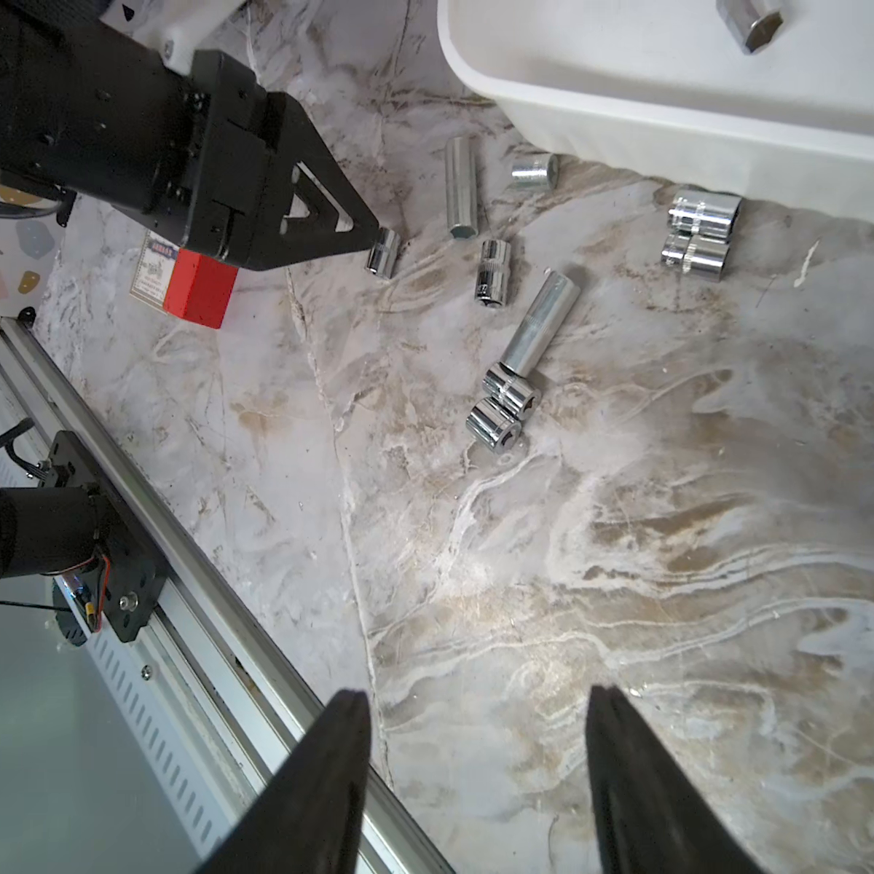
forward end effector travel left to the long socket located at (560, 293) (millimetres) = 173
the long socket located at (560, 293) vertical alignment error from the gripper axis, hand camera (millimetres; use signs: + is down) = -40
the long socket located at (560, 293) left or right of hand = right
